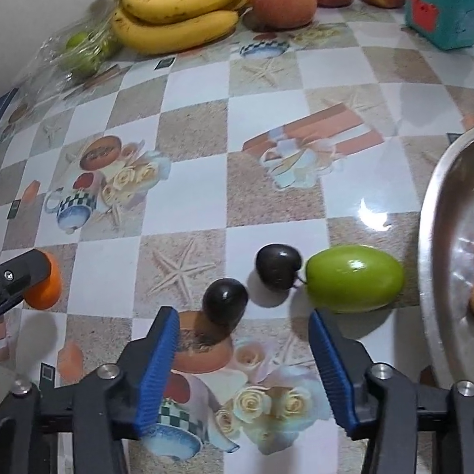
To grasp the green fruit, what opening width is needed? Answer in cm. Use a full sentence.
To grasp the green fruit, the gripper must open about 3.5 centimeters.

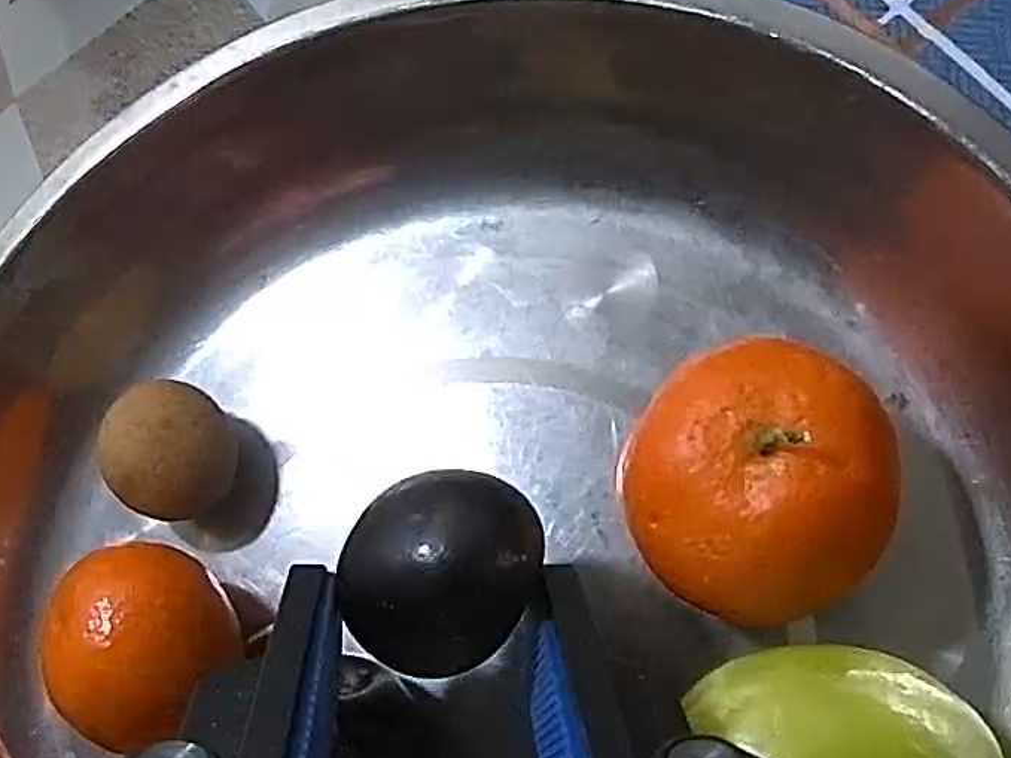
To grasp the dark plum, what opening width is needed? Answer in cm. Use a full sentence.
To grasp the dark plum, the gripper must open about 2.9 centimeters.

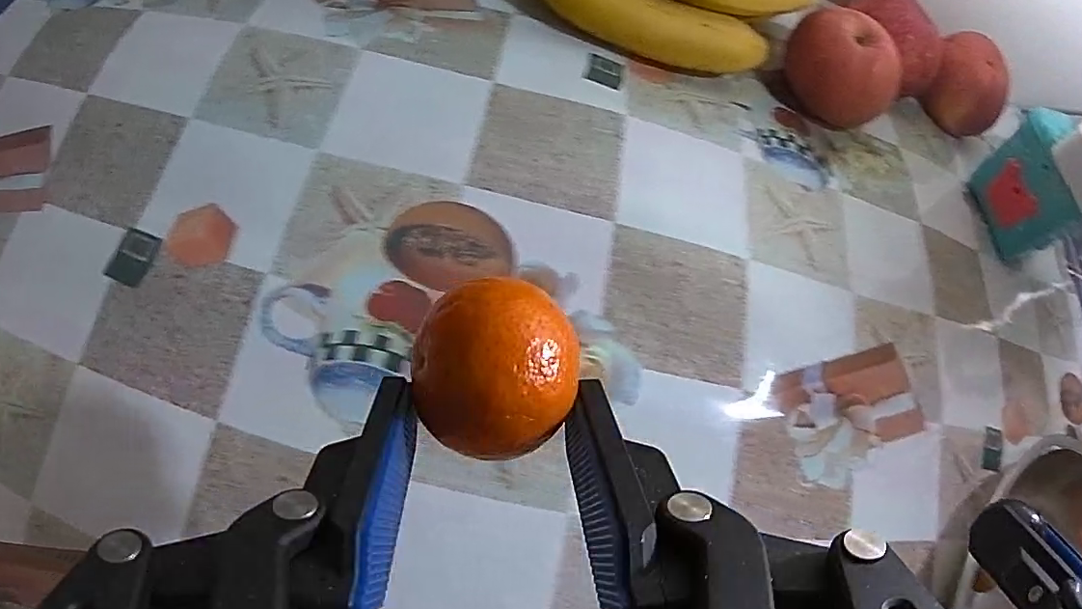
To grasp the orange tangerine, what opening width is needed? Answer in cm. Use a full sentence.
To grasp the orange tangerine, the gripper must open about 3.1 centimeters.

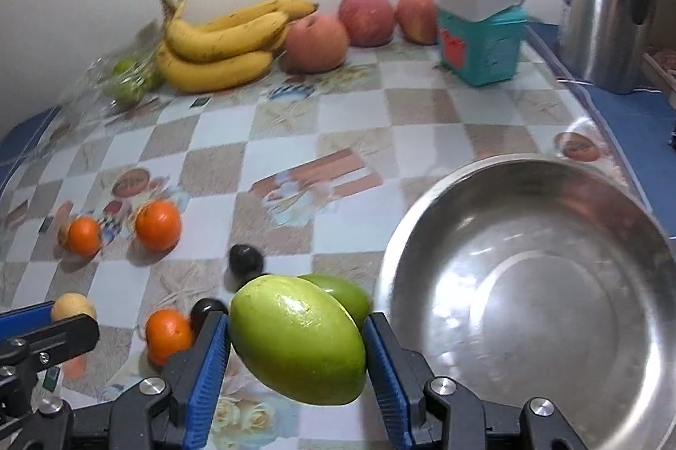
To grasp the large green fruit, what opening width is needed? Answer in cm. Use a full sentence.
To grasp the large green fruit, the gripper must open about 4.2 centimeters.

